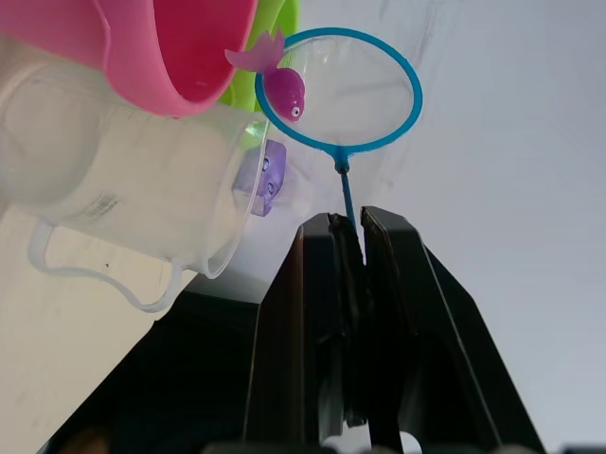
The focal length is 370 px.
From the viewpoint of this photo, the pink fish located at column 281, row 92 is 0.161m away.
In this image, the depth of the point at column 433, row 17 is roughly 0.557m.
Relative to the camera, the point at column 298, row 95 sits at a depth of 0.159m.
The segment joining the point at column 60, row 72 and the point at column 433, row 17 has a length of 0.549m.
